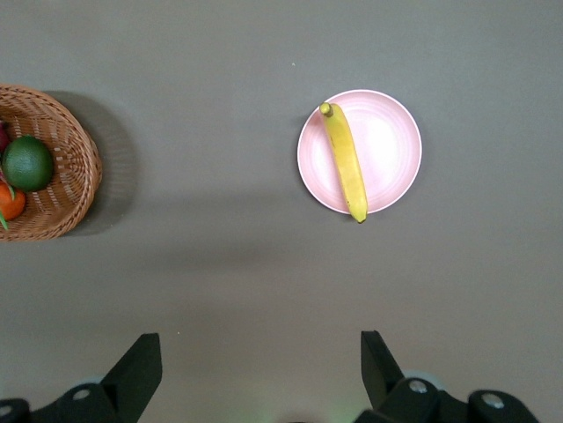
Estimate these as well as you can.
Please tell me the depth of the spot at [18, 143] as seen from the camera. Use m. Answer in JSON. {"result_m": 0.535}
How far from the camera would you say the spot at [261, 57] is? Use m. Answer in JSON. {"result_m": 0.544}
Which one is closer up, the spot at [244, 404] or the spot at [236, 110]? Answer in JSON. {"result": "spot at [236, 110]"}
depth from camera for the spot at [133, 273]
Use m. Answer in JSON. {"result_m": 0.632}
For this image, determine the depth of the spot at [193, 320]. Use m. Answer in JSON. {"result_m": 0.645}
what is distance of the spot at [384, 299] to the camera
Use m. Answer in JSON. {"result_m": 0.613}
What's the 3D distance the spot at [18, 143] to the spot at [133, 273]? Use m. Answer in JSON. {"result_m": 0.281}
